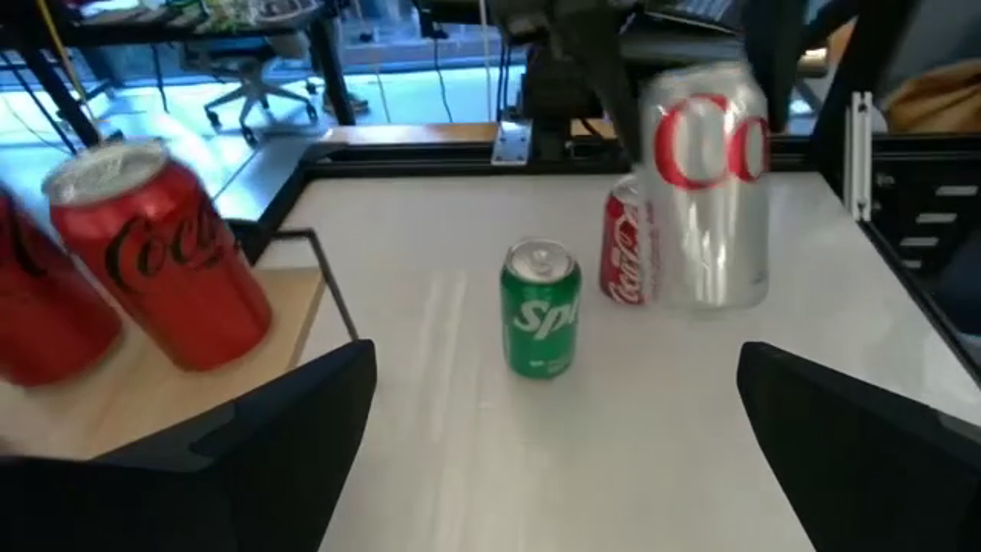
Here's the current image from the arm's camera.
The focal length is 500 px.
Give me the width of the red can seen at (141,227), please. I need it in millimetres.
62 mm.
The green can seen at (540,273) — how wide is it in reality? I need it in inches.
2.3 in.
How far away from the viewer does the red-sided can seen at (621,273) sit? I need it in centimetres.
47.4 cm.
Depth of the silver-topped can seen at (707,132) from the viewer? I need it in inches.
8.9 in.
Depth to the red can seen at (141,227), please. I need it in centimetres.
22.3 cm.
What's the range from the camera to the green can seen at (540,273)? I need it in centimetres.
37.2 cm.
